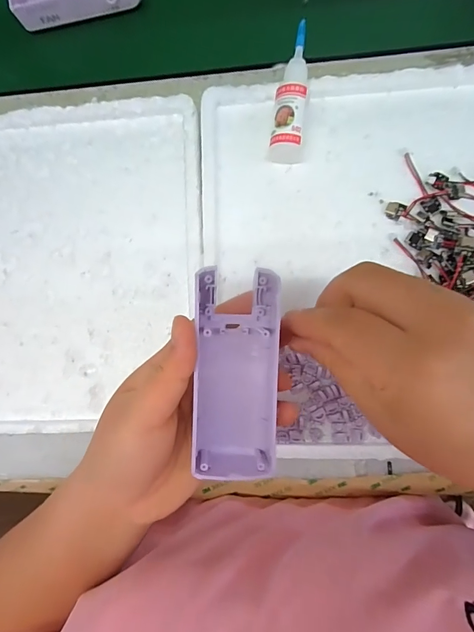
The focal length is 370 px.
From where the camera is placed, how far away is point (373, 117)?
28.0cm

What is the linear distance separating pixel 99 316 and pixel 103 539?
157mm

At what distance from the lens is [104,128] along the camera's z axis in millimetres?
298

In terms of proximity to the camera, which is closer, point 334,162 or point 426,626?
point 426,626

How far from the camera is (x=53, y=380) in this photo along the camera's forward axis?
28.9cm

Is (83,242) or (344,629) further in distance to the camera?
(83,242)

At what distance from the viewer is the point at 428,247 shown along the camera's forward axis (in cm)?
26.6

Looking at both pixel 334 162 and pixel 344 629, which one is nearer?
pixel 344 629

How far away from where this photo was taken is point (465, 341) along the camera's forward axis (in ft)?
0.453

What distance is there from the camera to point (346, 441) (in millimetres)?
262

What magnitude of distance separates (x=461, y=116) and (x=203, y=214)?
19.7 centimetres

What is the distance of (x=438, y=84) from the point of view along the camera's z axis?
0.898 feet

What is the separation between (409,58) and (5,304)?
37.4 centimetres

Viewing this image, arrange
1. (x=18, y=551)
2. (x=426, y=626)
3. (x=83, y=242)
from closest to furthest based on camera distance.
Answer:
(x=426, y=626) → (x=18, y=551) → (x=83, y=242)

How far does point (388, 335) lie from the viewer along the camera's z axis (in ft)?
0.497

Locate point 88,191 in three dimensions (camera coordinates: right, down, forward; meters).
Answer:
(-0.117, -0.097, 0.296)

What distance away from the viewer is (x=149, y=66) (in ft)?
1.138

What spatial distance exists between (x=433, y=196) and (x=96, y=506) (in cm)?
29.3

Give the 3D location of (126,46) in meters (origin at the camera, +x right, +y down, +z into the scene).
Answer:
(-0.098, -0.238, 0.343)

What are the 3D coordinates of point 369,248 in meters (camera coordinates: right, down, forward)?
(0.097, -0.049, 0.274)

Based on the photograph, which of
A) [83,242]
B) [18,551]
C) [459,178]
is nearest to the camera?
[18,551]

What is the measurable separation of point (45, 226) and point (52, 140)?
0.227 ft

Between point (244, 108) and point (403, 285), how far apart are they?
202mm
